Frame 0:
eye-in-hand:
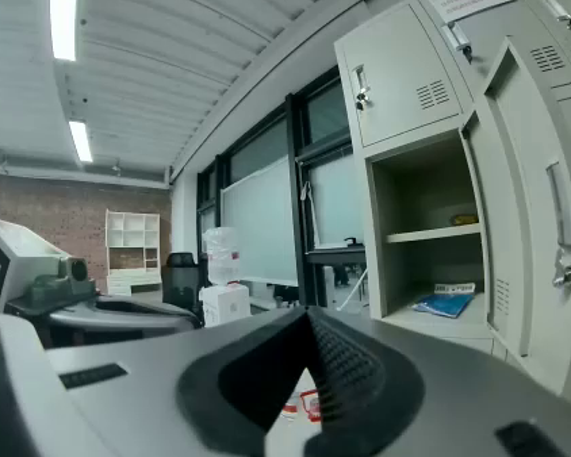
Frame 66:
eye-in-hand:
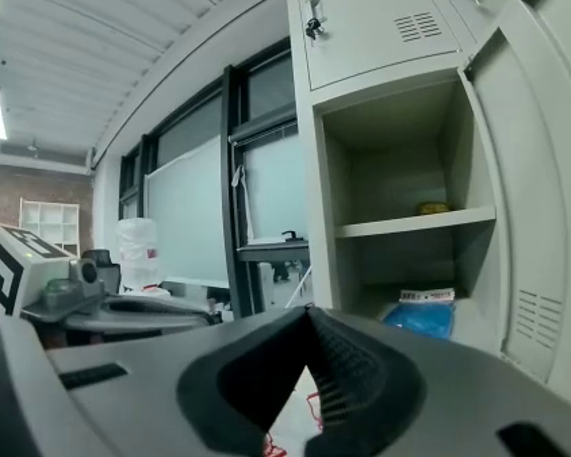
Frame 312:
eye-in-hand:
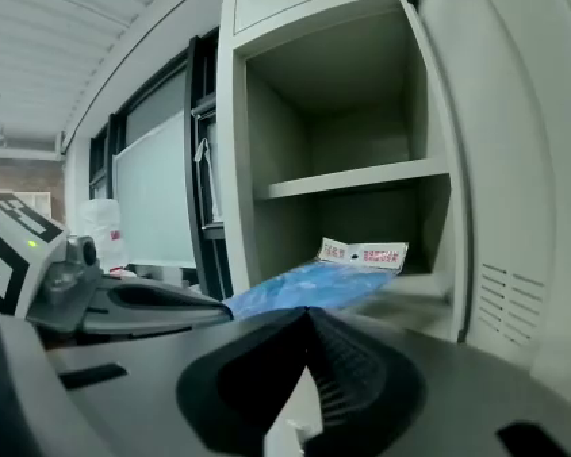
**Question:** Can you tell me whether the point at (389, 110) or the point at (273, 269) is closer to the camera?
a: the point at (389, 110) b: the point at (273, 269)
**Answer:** b

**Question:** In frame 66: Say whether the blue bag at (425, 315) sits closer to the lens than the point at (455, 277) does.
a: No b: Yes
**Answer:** b

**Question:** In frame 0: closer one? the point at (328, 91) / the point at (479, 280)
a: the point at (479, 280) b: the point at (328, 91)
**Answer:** a

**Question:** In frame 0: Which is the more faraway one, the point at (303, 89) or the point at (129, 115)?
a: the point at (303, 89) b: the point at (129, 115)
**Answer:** b

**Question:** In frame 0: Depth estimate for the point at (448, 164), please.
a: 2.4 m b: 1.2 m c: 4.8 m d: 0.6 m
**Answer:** d

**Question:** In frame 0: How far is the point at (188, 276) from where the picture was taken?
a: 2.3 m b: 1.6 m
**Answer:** a

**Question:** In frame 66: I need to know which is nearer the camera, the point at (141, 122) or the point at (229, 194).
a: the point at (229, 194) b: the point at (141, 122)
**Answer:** a

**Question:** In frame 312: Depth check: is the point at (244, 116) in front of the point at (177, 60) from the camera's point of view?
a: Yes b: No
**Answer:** a

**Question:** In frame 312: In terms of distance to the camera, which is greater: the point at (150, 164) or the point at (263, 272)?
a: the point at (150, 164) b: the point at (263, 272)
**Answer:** a

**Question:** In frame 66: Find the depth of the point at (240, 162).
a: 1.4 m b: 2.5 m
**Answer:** a

